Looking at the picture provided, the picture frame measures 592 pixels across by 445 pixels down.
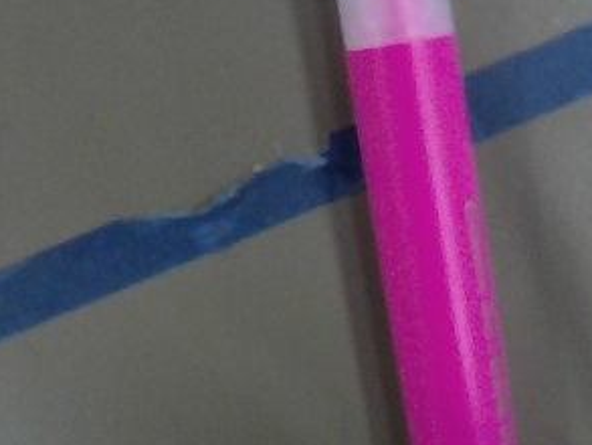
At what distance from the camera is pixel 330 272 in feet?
0.476

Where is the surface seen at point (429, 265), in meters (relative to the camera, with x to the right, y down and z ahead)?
(0.019, 0.006, 0.131)

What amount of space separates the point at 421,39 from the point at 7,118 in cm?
6.2

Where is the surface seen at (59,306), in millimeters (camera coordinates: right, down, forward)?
(-35, 13, 148)

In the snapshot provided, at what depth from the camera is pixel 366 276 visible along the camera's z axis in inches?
5.70

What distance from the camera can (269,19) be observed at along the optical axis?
139 millimetres

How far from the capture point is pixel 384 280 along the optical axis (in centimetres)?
13.8

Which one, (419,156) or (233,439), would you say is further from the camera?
(233,439)

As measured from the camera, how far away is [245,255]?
0.145m

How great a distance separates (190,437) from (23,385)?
0.027 m

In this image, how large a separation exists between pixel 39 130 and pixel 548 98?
0.247ft

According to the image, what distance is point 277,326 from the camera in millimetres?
147

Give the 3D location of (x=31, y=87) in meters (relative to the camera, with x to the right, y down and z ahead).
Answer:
(-0.038, -0.019, 0.143)

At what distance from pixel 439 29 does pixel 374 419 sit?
6.2 centimetres

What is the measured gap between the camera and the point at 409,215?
0.430 feet

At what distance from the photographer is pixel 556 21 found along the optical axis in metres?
0.136

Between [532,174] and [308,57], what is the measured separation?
3.8cm

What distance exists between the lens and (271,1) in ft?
0.454

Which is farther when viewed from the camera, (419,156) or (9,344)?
(9,344)

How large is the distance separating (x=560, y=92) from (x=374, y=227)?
0.035 m
